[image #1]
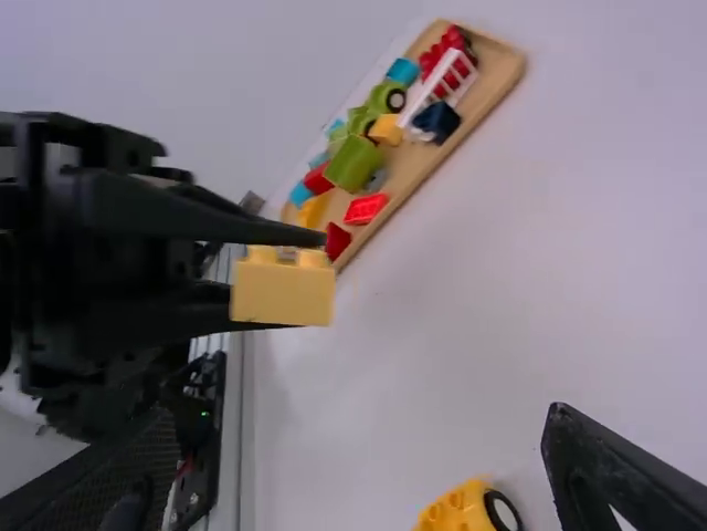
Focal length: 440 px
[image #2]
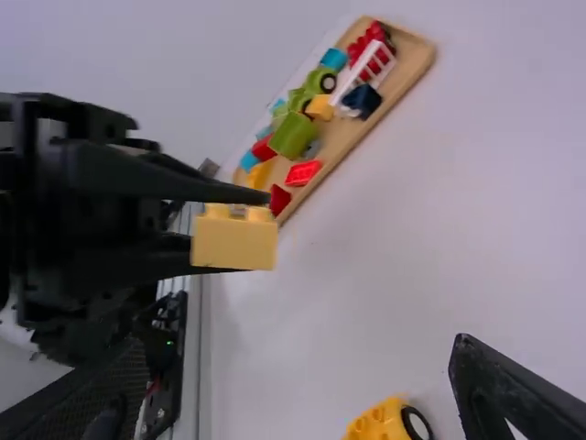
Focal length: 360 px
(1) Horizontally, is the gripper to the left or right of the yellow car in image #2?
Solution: Left
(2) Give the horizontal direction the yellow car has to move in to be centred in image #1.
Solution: Left
